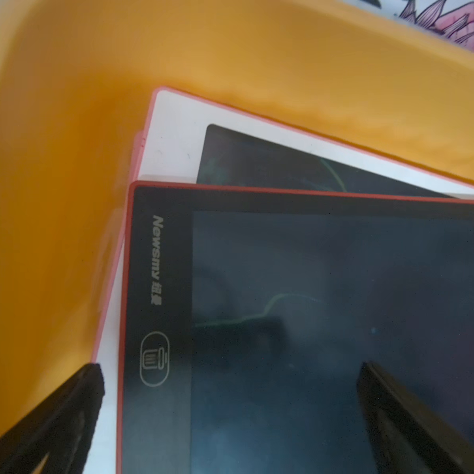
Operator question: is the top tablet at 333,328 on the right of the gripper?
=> yes
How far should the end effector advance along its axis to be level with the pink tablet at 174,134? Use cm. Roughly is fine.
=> 8
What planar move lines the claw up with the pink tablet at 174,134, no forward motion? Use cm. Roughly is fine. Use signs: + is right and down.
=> [-3, -7]
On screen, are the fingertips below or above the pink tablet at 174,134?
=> below
